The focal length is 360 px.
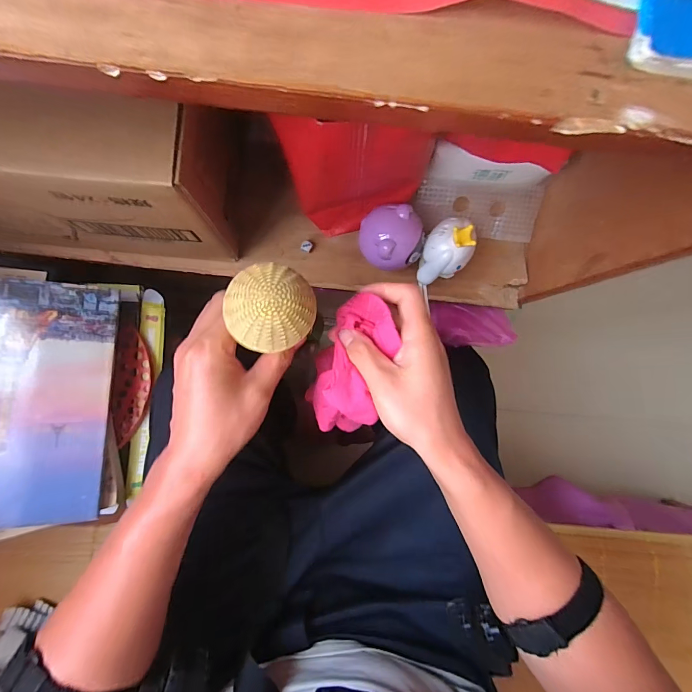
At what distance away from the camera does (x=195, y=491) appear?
26.5 cm

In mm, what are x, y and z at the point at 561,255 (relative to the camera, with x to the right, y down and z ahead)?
(233, -98, 389)

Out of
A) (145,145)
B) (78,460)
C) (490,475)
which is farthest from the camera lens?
(78,460)

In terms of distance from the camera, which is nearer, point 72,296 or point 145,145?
point 145,145

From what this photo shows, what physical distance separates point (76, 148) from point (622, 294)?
1776 millimetres

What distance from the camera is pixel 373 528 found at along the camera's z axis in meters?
0.42

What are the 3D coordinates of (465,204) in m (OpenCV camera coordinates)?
(0.142, -0.168, 0.427)

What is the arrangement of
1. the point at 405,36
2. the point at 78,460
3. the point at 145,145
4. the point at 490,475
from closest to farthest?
the point at 405,36
the point at 145,145
the point at 490,475
the point at 78,460

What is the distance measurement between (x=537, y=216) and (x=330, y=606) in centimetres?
50.5

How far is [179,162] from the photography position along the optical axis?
24.5 cm

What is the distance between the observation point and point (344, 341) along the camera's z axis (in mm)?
308

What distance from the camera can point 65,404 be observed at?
39.2 centimetres

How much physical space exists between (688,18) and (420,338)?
200 mm

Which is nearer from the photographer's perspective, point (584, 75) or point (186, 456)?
point (584, 75)

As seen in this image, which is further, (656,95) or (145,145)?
(145,145)

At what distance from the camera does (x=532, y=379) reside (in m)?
1.45

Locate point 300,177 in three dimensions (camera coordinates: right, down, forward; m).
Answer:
(-0.041, -0.154, 0.329)

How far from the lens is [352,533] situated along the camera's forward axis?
16.30 inches

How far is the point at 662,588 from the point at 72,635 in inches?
29.53

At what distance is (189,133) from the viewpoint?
252 millimetres

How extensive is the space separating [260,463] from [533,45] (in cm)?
40.1

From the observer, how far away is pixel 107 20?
0.13m

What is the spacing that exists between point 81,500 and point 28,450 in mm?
75
